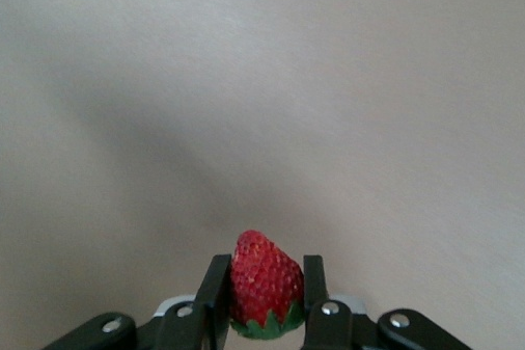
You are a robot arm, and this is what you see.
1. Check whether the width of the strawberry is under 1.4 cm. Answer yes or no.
No
